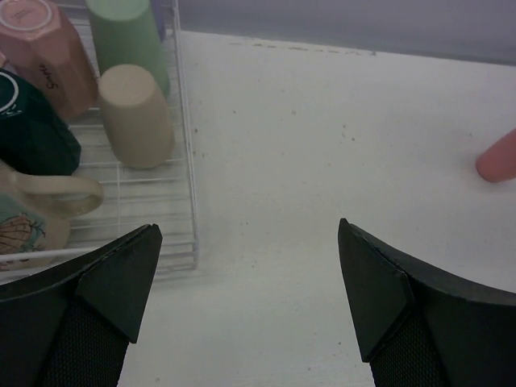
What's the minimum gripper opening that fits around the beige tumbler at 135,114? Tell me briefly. Probably around 65 mm.
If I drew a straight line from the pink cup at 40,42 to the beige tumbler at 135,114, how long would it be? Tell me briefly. That's roughly 115 mm.
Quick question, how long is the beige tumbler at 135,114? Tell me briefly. 116 mm end to end.
